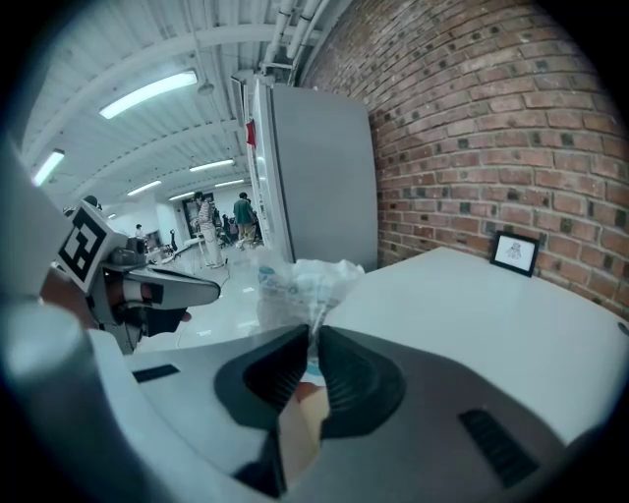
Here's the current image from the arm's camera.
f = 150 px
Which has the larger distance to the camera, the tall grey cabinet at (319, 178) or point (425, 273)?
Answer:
The tall grey cabinet at (319, 178) lies farther out.
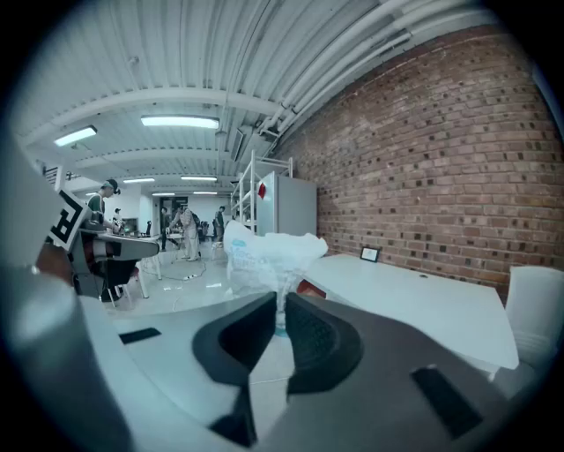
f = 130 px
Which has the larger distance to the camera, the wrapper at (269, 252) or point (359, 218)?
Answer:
Point (359, 218) lies farther out.
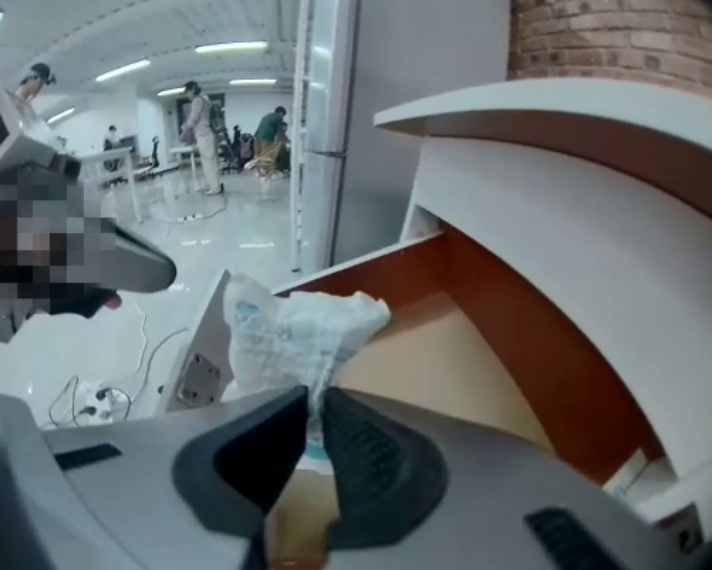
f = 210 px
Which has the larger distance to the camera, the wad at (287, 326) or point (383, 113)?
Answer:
Point (383, 113) lies farther out.
